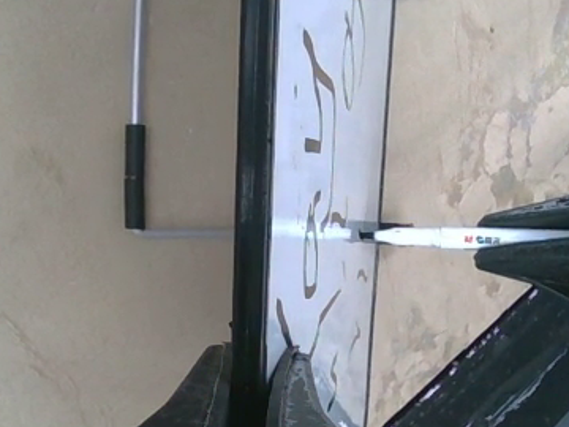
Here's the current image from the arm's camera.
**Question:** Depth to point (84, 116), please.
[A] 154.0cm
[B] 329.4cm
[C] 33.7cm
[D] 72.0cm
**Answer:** C

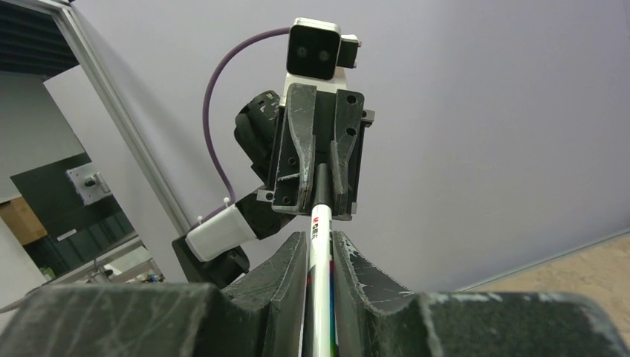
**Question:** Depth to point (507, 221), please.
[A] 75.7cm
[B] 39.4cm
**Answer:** A

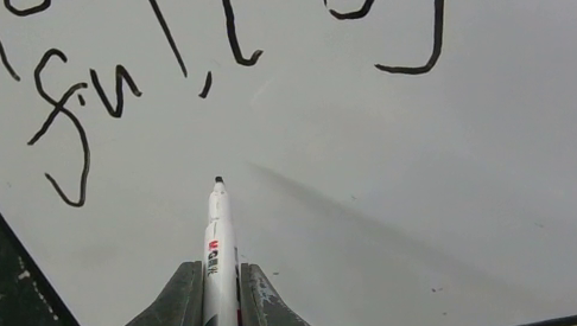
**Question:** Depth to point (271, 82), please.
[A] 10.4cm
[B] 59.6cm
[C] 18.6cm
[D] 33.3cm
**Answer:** C

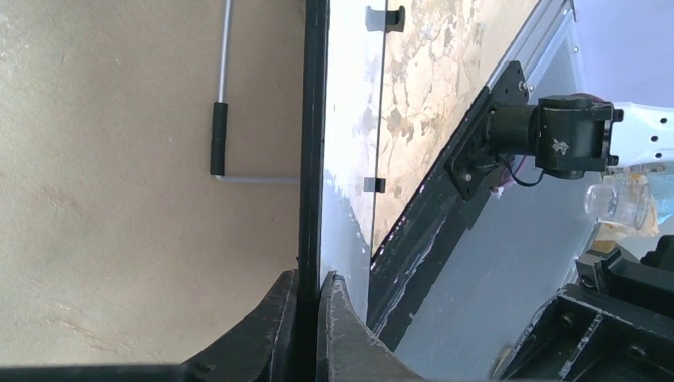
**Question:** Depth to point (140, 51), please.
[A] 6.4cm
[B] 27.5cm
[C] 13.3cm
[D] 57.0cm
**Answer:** B

